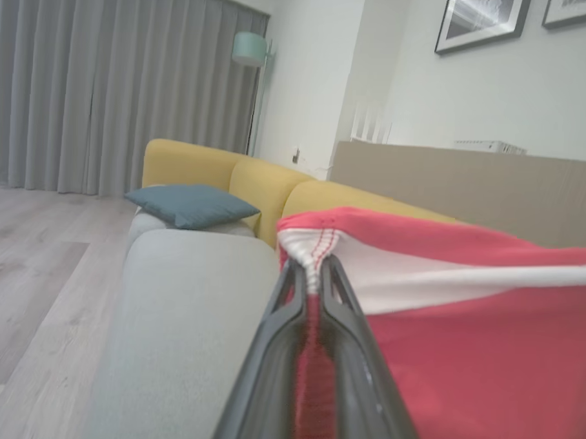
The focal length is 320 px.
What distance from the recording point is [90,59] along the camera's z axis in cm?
290.8

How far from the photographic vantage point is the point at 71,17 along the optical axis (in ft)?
9.154

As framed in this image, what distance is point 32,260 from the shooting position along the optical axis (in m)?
1.583

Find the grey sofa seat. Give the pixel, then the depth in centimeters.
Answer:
[188,313], 71.0 centimeters

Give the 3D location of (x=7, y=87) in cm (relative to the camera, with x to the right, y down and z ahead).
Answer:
(-241.6, -112.2, 274.0)

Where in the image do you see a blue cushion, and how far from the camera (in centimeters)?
(191, 204), 148.8 centimeters

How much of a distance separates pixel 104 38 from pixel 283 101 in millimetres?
1751

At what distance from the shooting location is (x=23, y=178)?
9.572 feet

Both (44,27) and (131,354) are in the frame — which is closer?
(131,354)

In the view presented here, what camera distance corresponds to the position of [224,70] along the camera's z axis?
3.343 m

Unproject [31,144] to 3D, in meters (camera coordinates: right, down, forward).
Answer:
(-2.298, -0.666, 2.861)

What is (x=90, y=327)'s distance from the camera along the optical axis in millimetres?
1164

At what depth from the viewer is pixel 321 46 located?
2059 mm

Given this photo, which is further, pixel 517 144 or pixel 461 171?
pixel 517 144

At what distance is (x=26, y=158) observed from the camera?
113.40 inches

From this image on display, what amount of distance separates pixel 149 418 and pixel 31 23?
140.84 inches

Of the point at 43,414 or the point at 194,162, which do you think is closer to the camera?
the point at 43,414

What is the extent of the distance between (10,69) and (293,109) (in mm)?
2448

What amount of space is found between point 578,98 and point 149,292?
1368 millimetres

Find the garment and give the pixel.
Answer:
[510,338]
